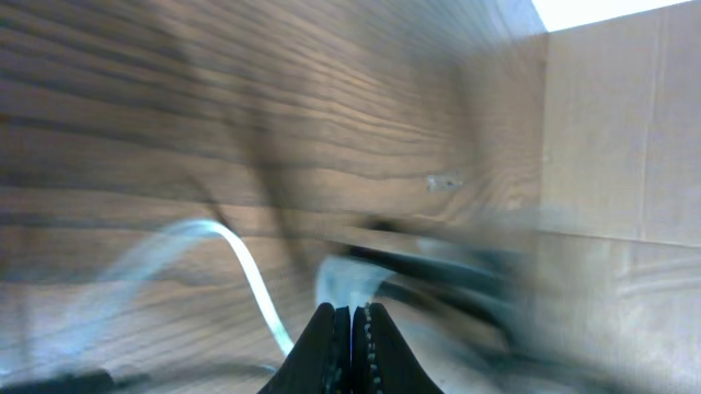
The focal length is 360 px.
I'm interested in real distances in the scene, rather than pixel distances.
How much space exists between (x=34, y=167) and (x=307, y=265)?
0.124 meters

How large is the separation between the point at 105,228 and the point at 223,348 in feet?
0.240

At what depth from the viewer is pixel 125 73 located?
0.119 m

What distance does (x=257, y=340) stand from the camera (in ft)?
0.561

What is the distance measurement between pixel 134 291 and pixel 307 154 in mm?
101

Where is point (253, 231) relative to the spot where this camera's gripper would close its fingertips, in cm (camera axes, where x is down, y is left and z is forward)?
(-1.8, 4.5, 7.0)

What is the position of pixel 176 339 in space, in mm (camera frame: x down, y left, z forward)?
(56, 69, 139)

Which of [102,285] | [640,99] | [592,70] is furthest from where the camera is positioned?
[592,70]

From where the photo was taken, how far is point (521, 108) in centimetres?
57.5

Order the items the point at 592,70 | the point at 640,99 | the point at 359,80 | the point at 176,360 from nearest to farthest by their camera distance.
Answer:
the point at 176,360 < the point at 359,80 < the point at 640,99 < the point at 592,70

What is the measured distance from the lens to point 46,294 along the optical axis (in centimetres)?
10.6

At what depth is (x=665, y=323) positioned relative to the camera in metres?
0.625

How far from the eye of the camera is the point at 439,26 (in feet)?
1.026

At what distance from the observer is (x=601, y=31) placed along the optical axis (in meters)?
0.664

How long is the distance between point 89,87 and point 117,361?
0.304 feet

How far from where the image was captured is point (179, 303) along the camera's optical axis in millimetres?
139

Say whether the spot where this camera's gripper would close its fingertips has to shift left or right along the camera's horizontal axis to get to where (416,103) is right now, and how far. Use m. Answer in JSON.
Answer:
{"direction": "right", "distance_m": 0.052}

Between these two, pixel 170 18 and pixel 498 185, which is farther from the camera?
pixel 498 185

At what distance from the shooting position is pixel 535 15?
24.44 inches

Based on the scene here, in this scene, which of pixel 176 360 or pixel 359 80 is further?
pixel 359 80

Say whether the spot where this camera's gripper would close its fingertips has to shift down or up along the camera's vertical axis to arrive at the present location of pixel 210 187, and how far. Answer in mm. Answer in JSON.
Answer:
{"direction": "up", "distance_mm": 38}

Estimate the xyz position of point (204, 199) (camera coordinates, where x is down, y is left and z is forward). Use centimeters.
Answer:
(0.1, 6.1, 14.5)

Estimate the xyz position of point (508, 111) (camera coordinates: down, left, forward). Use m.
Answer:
(-0.125, -0.226, 0.514)

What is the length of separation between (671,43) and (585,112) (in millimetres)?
159

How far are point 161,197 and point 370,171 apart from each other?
137 mm

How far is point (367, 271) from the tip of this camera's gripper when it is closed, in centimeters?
14.9

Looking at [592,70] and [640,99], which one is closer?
[640,99]
